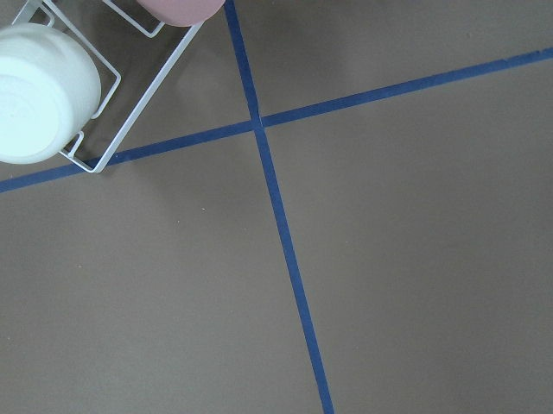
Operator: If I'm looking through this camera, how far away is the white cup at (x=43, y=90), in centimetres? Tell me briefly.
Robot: From where the picture was taken, the white cup at (x=43, y=90) is about 21.7 centimetres away.
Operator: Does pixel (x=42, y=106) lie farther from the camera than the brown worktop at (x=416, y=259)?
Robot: No
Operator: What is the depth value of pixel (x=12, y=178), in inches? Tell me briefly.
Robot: From the lens, pixel (x=12, y=178) is about 14.4 inches away.
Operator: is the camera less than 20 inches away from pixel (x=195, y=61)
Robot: Yes
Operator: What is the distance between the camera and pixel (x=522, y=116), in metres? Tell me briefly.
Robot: The estimated depth of pixel (x=522, y=116) from the camera is 0.372 metres.
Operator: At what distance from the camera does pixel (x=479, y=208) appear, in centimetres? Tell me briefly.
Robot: Relative to the camera, pixel (x=479, y=208) sits at a depth of 37.6 centimetres.
